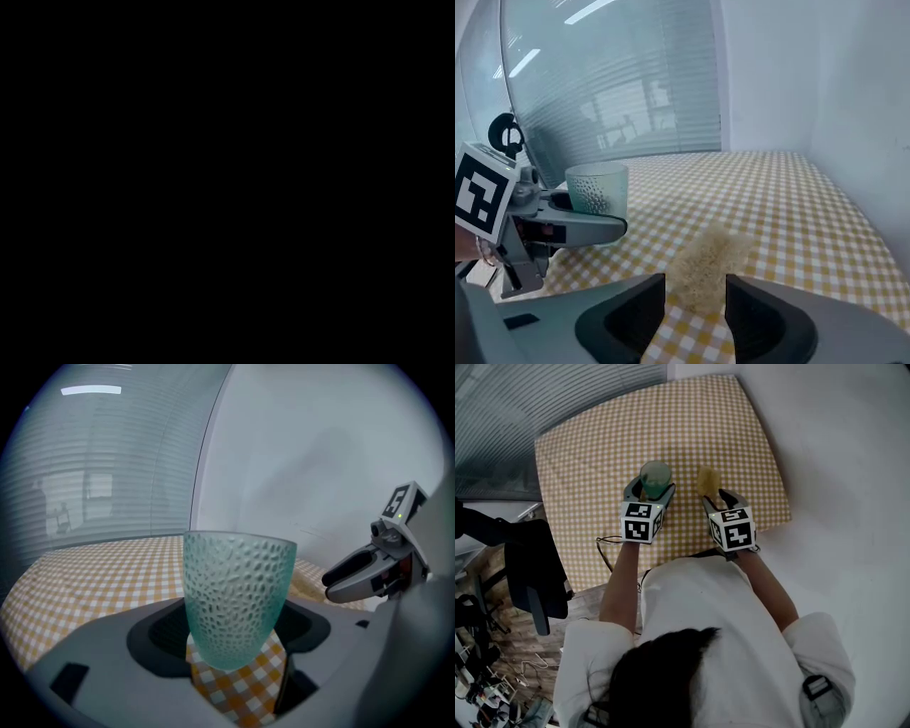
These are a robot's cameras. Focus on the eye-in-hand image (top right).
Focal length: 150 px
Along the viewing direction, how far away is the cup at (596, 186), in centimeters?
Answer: 15 cm
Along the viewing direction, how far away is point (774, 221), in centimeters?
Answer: 19 cm
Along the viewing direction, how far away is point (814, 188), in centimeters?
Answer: 24 cm
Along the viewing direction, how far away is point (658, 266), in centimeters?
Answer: 16 cm
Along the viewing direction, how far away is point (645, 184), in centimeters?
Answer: 35 cm
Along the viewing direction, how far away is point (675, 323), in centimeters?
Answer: 10 cm
